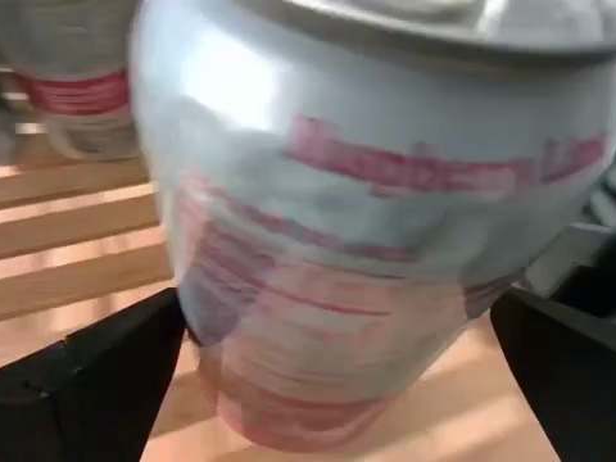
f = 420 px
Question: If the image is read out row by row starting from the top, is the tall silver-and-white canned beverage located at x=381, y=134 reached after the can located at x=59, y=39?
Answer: yes

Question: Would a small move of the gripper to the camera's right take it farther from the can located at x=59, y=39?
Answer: yes

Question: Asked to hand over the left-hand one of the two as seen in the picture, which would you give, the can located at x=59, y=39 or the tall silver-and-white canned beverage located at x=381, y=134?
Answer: the can

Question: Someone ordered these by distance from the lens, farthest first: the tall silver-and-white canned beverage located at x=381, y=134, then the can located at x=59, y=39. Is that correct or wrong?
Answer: wrong

